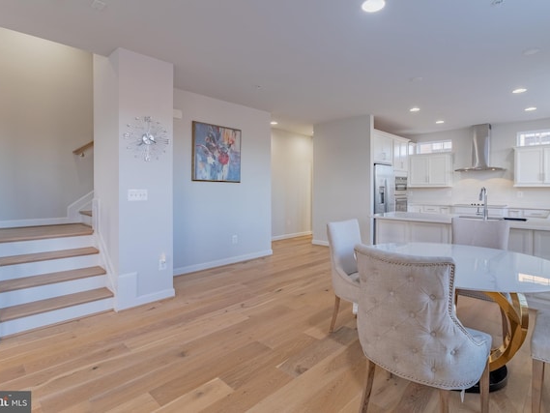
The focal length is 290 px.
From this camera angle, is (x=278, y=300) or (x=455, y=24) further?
(x=278, y=300)

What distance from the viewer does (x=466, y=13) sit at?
7.45 ft

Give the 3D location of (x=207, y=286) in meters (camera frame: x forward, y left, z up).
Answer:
(3.64, 0.85, -1.00)

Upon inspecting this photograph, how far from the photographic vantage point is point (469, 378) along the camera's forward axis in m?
1.29

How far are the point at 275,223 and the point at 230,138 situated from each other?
2.78m

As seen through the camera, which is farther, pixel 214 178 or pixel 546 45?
pixel 214 178

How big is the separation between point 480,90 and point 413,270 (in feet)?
13.5

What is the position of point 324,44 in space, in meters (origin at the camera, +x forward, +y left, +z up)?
(2.76, -0.47, 1.54)

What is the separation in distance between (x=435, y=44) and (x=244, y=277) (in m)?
3.42

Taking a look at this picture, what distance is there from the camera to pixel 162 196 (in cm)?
324

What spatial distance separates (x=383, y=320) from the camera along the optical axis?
136 centimetres

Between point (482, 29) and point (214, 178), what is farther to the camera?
point (214, 178)

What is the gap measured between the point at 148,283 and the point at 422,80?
13.4 ft

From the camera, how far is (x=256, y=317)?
2774mm

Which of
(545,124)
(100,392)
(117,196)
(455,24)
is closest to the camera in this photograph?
(100,392)

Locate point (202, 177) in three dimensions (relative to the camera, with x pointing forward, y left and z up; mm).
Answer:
(4369, 1088, 434)

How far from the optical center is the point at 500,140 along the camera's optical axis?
625 centimetres

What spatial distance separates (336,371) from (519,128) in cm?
676

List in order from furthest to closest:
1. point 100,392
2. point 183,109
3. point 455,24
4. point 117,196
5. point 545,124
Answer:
point 545,124 → point 183,109 → point 117,196 → point 455,24 → point 100,392

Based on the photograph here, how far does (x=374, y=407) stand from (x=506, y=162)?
661 cm

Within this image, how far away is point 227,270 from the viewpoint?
4367 millimetres

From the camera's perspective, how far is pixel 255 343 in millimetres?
2308

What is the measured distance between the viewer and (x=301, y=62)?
10.4 ft
